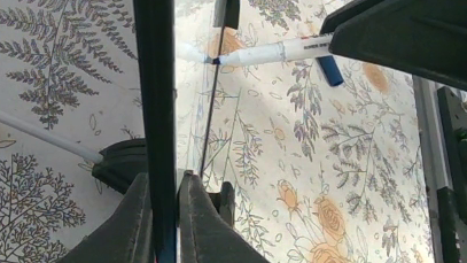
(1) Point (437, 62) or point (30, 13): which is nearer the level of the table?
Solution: Point (30, 13).
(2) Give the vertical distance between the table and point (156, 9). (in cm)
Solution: ~14.0 cm.
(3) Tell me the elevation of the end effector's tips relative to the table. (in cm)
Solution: ~7.9 cm.
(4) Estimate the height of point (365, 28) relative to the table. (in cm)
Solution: ~11.3 cm.
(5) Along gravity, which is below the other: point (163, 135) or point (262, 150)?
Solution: Point (262, 150).
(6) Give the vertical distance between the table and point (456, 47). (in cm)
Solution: ~13.3 cm.
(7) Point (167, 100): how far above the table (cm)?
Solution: ~12.5 cm.
